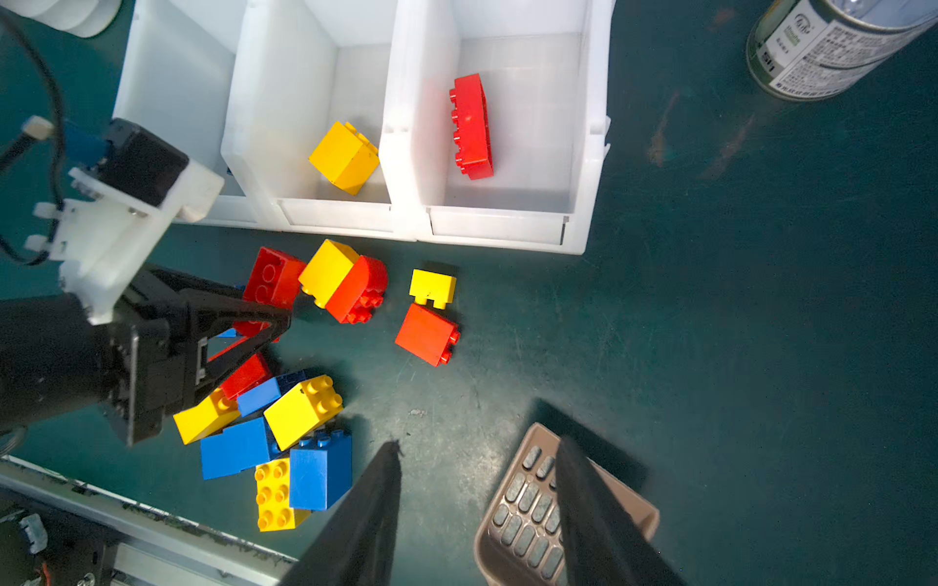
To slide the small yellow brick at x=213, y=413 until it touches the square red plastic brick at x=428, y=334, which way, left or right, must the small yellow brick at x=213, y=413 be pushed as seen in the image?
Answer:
Right
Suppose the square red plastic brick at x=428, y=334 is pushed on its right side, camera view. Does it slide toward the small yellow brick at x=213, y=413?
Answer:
Yes
